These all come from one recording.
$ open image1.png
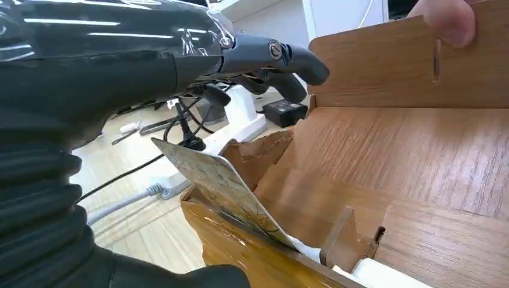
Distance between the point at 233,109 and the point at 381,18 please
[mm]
About 321mm, straight-line.
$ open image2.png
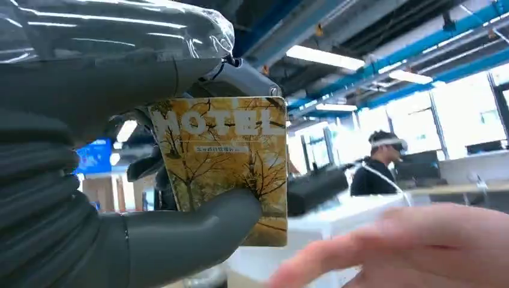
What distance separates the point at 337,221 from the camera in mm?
The depth is 311mm.
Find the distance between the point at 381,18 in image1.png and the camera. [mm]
469mm from the camera.
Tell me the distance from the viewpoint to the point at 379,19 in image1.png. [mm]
Maybe 466mm.
